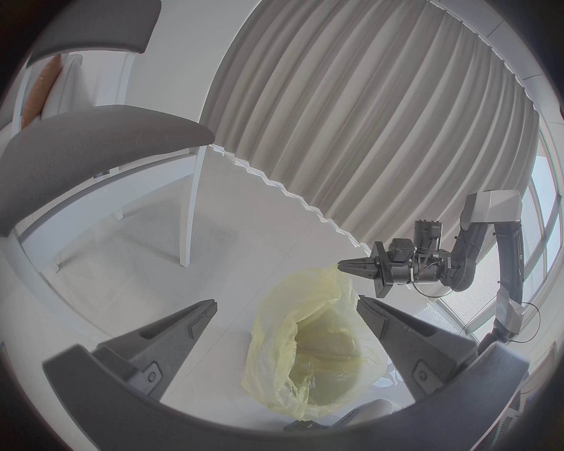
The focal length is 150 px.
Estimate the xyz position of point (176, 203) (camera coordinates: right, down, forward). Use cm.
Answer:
(-54.0, -11.9, 68.0)

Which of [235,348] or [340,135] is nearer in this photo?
[235,348]

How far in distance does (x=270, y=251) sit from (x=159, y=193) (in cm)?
66.7

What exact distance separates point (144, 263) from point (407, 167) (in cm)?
167.0

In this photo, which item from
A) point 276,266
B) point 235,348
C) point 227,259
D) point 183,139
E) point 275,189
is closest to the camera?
point 183,139

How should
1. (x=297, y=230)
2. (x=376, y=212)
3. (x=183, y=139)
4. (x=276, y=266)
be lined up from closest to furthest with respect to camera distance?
(x=183, y=139) < (x=276, y=266) < (x=297, y=230) < (x=376, y=212)

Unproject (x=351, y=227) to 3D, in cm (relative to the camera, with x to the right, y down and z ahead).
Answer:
(64.4, 0.6, 134.6)

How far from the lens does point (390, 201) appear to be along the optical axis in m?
1.076

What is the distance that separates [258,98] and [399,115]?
1274 mm

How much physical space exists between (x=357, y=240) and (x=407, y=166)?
78.0cm

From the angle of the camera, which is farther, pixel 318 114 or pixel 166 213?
pixel 318 114

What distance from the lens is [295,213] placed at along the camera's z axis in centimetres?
120.6

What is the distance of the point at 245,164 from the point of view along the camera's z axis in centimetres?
153.3

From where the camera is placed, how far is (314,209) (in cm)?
141.8

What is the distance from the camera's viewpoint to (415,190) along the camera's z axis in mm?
986

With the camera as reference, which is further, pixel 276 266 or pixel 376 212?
pixel 376 212

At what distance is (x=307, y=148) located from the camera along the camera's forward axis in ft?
3.983

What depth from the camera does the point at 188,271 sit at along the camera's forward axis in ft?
1.550

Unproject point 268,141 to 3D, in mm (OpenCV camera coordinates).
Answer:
(-137, -815, 1351)

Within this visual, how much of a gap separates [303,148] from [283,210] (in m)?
0.603

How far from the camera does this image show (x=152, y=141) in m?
0.135

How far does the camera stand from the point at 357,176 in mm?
1129

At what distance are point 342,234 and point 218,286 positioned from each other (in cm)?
114.8
